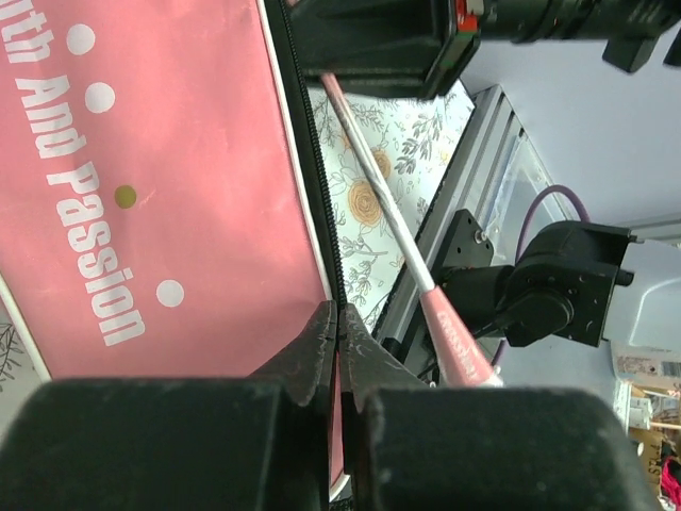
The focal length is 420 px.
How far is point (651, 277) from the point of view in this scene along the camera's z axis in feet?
0.853

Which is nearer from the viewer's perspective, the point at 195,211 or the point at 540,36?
the point at 195,211

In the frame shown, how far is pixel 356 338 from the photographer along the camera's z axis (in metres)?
0.106

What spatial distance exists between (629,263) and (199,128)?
0.915 ft

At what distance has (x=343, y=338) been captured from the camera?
0.108m

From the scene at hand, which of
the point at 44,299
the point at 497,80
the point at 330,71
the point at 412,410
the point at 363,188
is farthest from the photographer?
the point at 497,80

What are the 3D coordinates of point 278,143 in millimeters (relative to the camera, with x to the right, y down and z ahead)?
(-24, -45, 159)

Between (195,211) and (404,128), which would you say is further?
(404,128)

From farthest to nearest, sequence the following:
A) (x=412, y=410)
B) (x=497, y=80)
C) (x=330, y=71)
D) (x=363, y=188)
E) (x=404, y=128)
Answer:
(x=497, y=80), (x=404, y=128), (x=363, y=188), (x=330, y=71), (x=412, y=410)

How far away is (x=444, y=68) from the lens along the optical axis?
7.45 inches

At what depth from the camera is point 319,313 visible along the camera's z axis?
0.425 ft

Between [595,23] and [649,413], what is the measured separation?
2.718 meters

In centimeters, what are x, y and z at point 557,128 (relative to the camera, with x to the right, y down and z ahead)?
(28.9, -17.6, 55.2)

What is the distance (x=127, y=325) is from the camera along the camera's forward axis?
14.5 centimetres

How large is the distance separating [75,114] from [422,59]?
139 millimetres

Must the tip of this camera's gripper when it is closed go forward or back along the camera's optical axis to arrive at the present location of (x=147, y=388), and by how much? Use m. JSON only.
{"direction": "back", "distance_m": 0.115}

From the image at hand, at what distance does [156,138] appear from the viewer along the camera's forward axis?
0.150 m

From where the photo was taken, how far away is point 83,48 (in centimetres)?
14.5

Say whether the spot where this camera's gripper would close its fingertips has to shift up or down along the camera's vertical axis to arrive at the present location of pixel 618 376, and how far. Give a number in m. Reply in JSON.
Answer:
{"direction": "down", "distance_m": 0.177}

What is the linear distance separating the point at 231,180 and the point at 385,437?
13.7cm

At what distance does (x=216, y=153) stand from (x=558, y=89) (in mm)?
509

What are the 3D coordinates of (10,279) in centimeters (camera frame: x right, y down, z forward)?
(-11.2, 0.7, 13.8)

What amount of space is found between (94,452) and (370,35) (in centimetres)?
18.7

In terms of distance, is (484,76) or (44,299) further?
(484,76)

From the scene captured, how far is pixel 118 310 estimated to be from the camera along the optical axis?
5.70 inches

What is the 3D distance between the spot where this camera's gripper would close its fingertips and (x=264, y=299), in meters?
0.027

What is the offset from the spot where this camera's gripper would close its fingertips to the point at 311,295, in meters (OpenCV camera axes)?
(-0.009, -0.006, 0.004)
